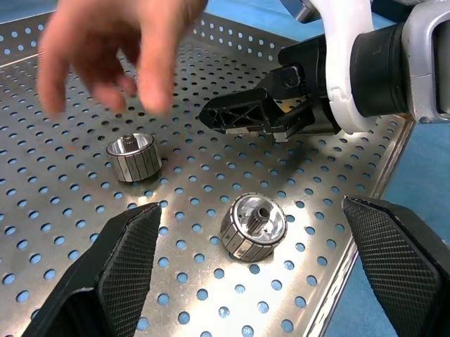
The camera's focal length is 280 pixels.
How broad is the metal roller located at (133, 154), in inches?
1.2in

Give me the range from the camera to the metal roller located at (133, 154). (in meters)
Depth: 0.184m.

